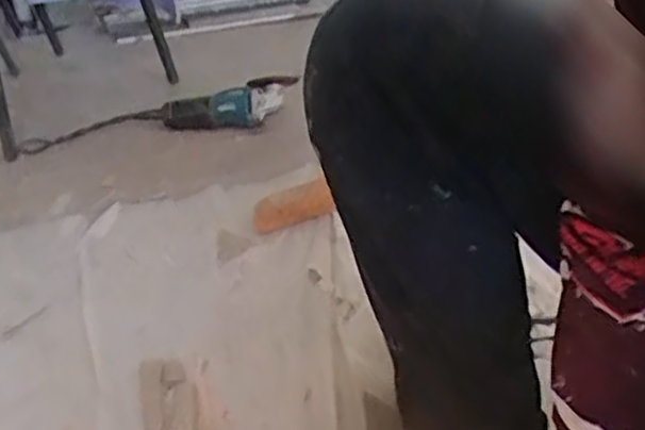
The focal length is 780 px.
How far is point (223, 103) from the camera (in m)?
1.46
